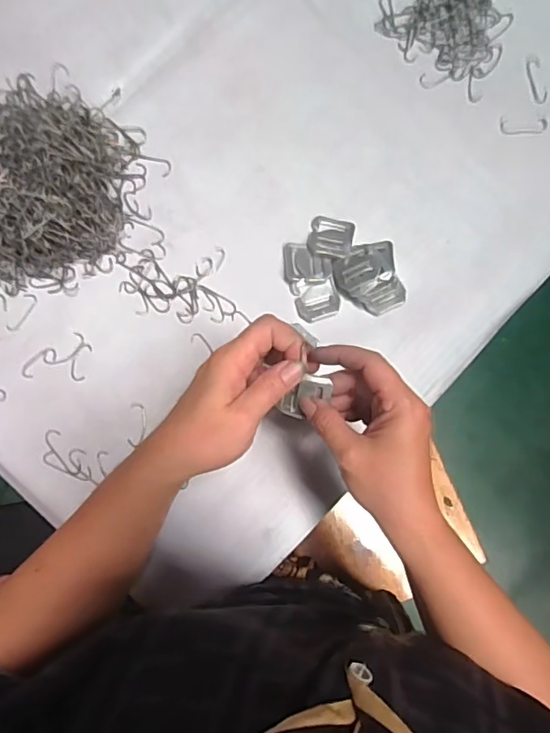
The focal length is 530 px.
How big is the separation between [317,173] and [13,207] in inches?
10.28

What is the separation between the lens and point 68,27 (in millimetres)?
524

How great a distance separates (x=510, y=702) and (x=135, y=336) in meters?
0.387

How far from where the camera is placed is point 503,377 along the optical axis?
1.378m

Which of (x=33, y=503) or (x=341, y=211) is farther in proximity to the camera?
(x=341, y=211)

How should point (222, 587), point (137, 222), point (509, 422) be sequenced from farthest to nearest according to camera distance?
point (509, 422)
point (137, 222)
point (222, 587)

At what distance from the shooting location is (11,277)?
474 mm

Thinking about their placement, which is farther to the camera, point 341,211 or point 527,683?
point 341,211

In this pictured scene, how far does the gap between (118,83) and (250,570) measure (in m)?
0.448

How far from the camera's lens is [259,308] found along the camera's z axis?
488 mm

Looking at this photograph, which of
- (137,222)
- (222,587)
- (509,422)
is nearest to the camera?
(222,587)

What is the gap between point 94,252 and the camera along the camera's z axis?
482mm

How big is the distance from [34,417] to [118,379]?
0.078 metres

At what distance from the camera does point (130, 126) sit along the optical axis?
0.508 metres

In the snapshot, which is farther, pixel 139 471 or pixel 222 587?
pixel 222 587

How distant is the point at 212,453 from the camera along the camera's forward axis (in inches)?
12.53

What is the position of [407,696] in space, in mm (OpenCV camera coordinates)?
(65, 163, 241)

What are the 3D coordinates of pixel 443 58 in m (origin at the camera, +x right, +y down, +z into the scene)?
(0.159, -0.285, 0.543)

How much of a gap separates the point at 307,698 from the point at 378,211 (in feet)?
1.355

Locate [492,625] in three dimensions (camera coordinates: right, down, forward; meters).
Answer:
(0.136, 0.162, 0.311)

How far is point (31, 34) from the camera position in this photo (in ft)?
1.711

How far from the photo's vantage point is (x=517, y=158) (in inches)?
20.88

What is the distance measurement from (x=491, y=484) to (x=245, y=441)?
4.051ft
